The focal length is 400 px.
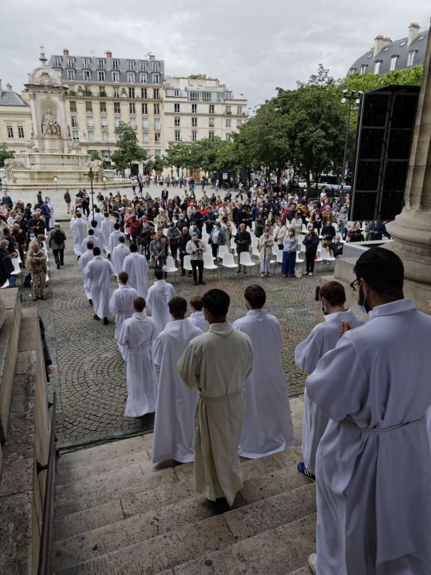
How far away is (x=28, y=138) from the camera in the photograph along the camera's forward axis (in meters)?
73.5

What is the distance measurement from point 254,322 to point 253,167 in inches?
1576

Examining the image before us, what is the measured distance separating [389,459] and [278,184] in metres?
36.9

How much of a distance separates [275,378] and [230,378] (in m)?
1.42

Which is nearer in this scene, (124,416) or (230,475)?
(230,475)

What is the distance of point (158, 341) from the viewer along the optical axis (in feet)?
15.4

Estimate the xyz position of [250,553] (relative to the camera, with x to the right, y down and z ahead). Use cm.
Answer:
(23, 179, 267)

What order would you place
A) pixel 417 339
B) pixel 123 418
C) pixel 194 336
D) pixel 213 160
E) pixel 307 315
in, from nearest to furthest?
pixel 417 339, pixel 194 336, pixel 123 418, pixel 307 315, pixel 213 160

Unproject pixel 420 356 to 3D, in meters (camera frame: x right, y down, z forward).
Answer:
(1.04, 0.35, 2.01)

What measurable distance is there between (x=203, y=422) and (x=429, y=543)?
1.75 metres

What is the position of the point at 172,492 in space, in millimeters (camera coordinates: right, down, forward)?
(-408, 1932, 3727)

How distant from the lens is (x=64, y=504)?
3729mm

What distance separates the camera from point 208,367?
10.5ft

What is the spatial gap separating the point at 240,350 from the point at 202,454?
0.95 meters

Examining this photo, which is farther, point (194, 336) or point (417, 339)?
point (194, 336)

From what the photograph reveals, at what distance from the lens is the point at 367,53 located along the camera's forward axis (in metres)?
62.8

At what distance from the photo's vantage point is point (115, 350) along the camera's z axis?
316 inches

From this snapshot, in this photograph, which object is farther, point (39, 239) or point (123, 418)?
point (39, 239)

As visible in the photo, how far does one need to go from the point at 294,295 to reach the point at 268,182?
1208 inches

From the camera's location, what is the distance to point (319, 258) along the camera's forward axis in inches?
561

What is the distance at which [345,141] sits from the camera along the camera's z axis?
83.9ft

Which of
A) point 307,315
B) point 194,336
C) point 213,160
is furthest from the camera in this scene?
point 213,160

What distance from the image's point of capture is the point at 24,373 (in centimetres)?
344
